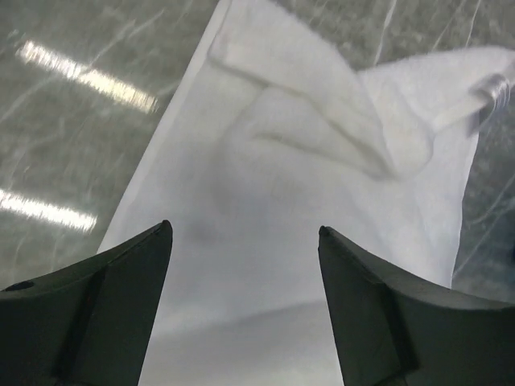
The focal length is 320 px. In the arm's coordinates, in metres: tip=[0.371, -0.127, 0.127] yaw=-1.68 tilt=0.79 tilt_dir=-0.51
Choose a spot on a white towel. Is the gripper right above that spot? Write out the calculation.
White towel: at (278, 144)
Where the gripper would land: (198, 194)
Error right in the picture ≈ 0.068 m
Error up in the picture ≈ 0.041 m
Picture right, in the arm's axes = (cos(yaw), sin(yaw)) = (cos(-1.68), sin(-1.68)) = (-0.109, -0.994)
Picture up, in the arm's axes = (-sin(yaw), cos(yaw)) = (0.994, -0.109)
Move = error right * picture right + error up * picture up = 0.068 * (-0.109, -0.994) + 0.041 * (0.994, -0.109) = (0.033, -0.072) m
Target = tip + move = (0.371, -0.127) + (0.033, -0.072) = (0.404, -0.199) m
Distance to move = sqrt(0.033^2 + (-0.072)^2) = 0.079 m
Lined up (within 0.02 m)? 0.079 >= 0.02, so no
